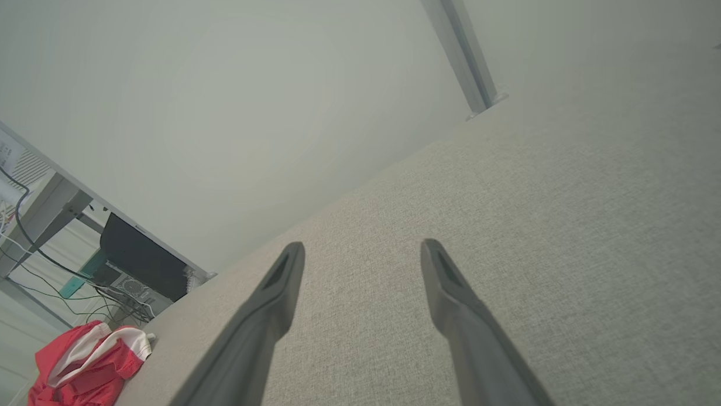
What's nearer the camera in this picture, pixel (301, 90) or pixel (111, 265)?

pixel (301, 90)

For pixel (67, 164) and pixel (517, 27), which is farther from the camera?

pixel (67, 164)

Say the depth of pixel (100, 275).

110.0 cm

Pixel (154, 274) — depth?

123.8 cm

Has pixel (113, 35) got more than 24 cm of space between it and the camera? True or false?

true

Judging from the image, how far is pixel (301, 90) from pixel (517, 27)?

46.4 cm

